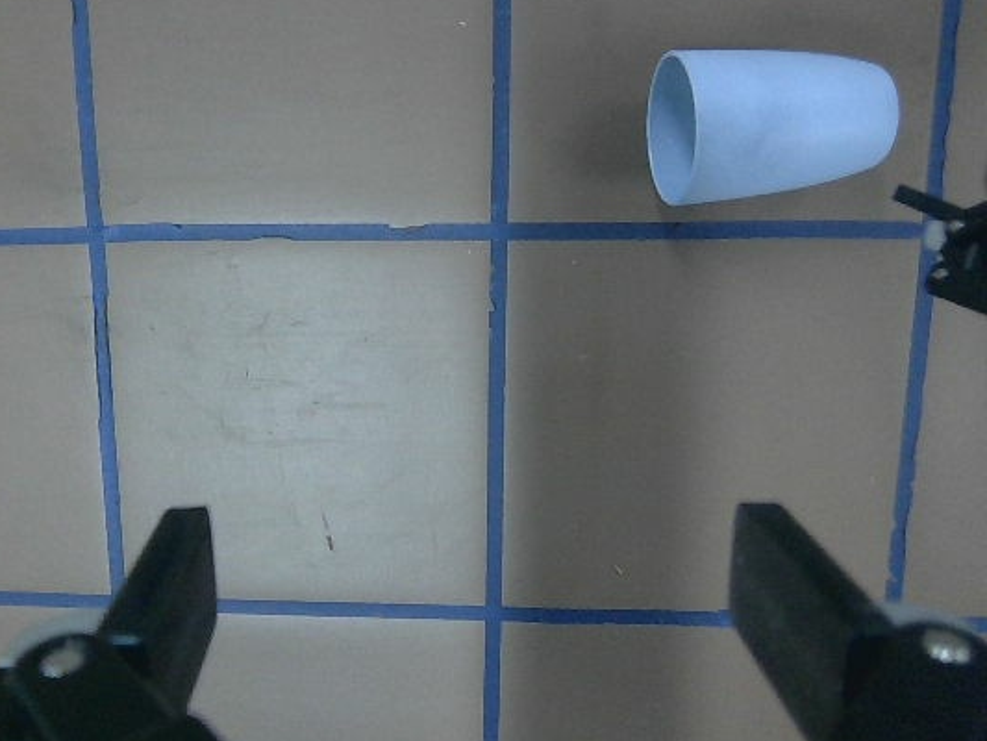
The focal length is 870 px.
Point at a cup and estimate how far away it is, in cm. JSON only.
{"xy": [741, 123], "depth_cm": 41.2}
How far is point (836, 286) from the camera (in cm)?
49.4
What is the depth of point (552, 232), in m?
0.50
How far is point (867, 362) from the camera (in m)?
0.50
